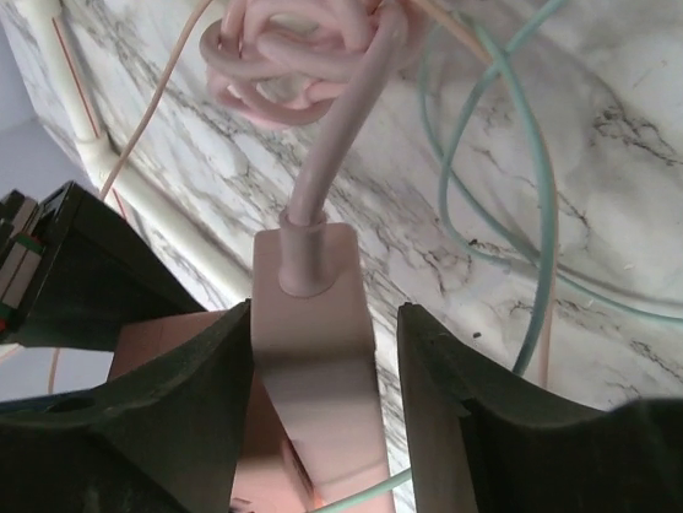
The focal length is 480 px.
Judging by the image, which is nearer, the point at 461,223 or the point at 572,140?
the point at 572,140

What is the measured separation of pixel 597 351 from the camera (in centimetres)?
20.7

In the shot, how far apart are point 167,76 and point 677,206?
11.80 inches

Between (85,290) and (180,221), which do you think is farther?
(180,221)

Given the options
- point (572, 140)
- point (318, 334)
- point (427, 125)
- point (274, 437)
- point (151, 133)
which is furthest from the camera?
point (151, 133)

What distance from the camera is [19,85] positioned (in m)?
0.697

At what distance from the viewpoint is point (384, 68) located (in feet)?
0.343

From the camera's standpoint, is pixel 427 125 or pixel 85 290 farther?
pixel 427 125

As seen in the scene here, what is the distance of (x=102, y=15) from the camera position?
0.375 metres

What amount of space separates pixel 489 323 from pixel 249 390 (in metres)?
0.162

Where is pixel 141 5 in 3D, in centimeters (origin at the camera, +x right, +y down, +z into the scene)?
(-13.5, -16.9, 32.3)

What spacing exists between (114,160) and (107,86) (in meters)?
0.100

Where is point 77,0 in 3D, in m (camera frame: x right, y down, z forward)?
(-0.215, -0.208, 0.391)

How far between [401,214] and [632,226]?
112 millimetres

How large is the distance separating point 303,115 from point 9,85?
2.287 ft

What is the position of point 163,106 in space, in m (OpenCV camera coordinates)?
(-0.143, -0.121, 0.387)

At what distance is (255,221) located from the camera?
0.383 m

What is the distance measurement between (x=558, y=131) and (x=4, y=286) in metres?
0.175

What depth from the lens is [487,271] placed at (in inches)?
8.99

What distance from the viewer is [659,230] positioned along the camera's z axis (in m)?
0.159

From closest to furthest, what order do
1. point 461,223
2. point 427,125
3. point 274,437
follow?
point 274,437 < point 427,125 < point 461,223

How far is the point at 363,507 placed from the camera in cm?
18.7

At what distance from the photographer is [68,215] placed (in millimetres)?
150
